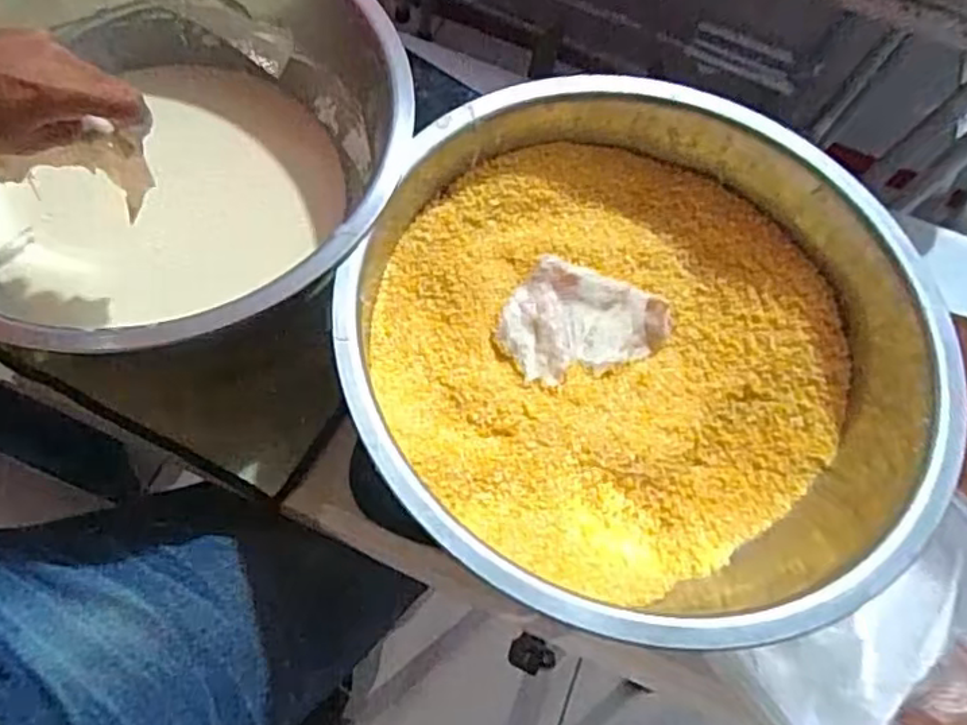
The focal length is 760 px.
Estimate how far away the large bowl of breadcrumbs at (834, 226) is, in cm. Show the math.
Edge pixels: (333, 352), (963, 356)
Real size ≈ 41.3 cm
Apparent size = √((963 - 333)² + (356 - 352)²) = 630 px
Distance from the camera = focal length × real size / apparent size = 760 × 41.3 / 630 = 49.8 cm
